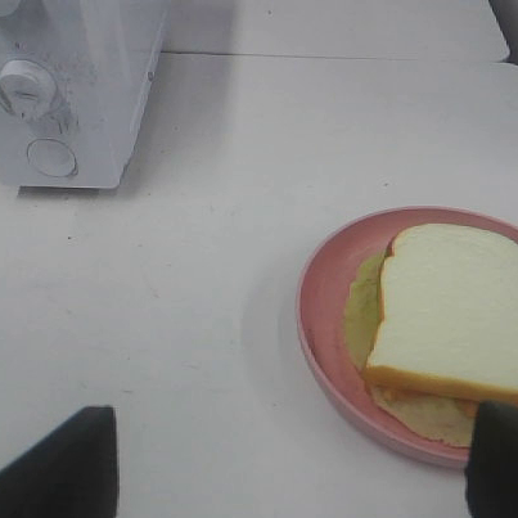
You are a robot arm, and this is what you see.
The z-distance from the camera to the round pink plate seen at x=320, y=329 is 43 cm.
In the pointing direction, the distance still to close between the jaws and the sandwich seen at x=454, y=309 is 26 cm.
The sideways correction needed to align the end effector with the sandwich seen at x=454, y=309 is 10 cm to the right.
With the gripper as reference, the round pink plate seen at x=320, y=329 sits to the right.
